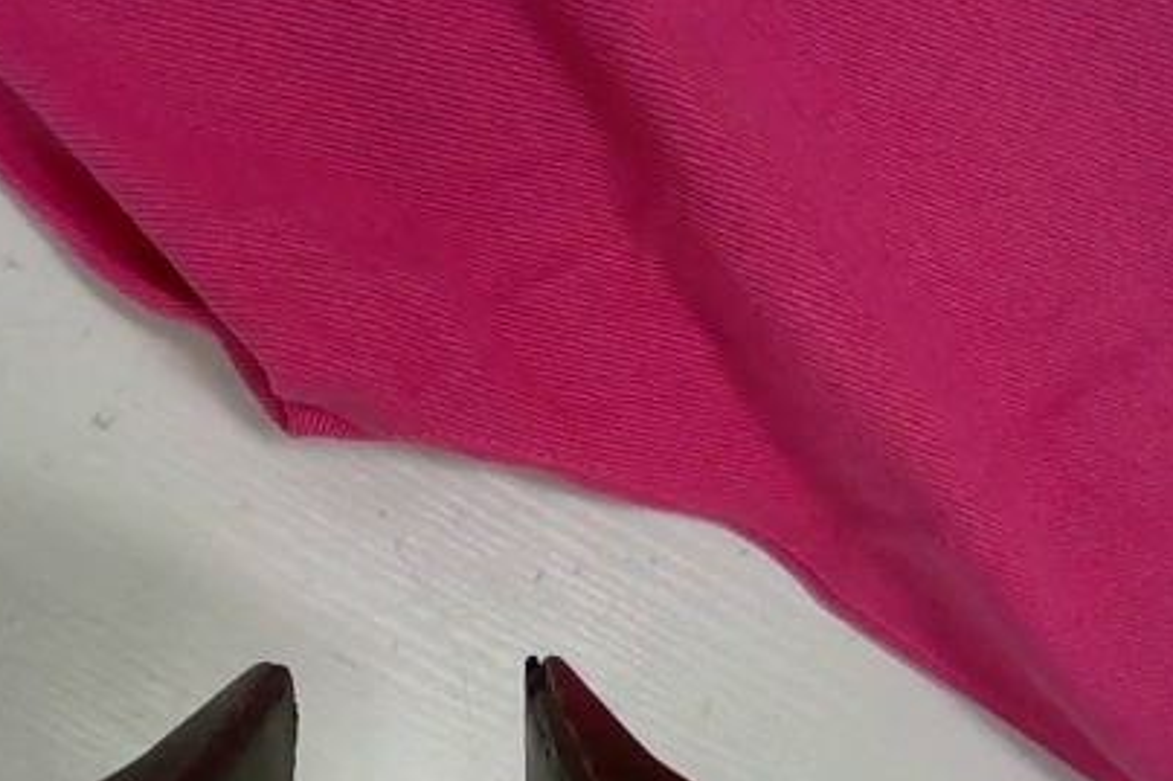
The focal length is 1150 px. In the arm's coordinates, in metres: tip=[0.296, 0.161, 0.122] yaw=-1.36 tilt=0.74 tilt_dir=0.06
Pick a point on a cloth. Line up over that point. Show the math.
Cloth: pixel (881, 201)
Spot straight below the gripper: (369, 566)
Offset right in the picture ≈ 0.099 m
Offset up in the picture ≈ 0.072 m
Picture right, in the arm's axes = (cos(yaw), sin(yaw)) = (cos(-1.36), sin(-1.36)) = (0.209, -0.978)
Picture up, in the arm's axes = (-sin(yaw), cos(yaw)) = (0.978, 0.209)
Move = offset right × picture right + offset up × picture up = 0.099 × (0.209, -0.978) + 0.072 × (0.978, 0.209) = (0.091, -0.082) m
Goal = tip + move = (0.296, 0.161) + (0.091, -0.082) = (0.387, 0.079) m
Length of the move = √(0.091² + (-0.082)²) = 0.122 m
Lined up already (within 0.02 m)? 0.122 ≥ 0.02, so no
